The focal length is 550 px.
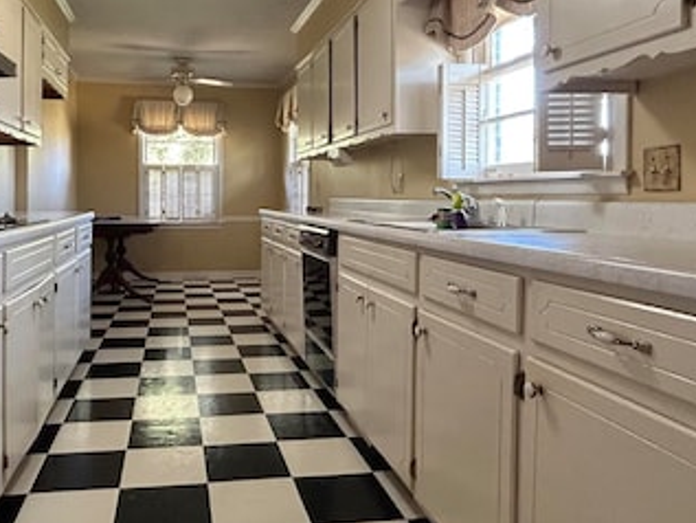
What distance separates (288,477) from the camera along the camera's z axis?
81.6 inches

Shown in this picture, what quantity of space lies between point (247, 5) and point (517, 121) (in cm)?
284

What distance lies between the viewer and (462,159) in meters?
2.64

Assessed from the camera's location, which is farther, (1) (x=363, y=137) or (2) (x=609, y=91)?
(1) (x=363, y=137)

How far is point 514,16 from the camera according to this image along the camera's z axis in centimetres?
232

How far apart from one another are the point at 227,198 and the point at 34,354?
5.18 m

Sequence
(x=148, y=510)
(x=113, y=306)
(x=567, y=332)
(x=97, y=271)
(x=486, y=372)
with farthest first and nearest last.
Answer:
1. (x=97, y=271)
2. (x=113, y=306)
3. (x=148, y=510)
4. (x=486, y=372)
5. (x=567, y=332)

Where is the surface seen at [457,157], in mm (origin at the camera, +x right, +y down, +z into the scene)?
(473, -498, 2639)

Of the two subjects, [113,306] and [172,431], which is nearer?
[172,431]

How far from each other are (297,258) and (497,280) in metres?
2.05

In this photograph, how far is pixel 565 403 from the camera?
1.17 meters

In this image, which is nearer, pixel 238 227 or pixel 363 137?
pixel 363 137

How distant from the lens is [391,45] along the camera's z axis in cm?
274

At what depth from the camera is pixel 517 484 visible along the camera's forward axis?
52.1 inches

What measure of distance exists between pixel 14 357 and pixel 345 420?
1484 millimetres

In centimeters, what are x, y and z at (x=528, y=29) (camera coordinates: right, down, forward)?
(70, -96, 233)

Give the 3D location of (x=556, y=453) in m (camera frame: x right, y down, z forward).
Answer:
(0.38, 0.36, 1.20)

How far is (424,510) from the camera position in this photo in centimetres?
182

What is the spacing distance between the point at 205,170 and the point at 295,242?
157 inches

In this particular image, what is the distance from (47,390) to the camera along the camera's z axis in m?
2.20

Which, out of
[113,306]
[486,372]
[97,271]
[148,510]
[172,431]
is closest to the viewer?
[486,372]

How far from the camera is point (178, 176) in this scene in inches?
268

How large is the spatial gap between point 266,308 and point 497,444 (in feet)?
10.6
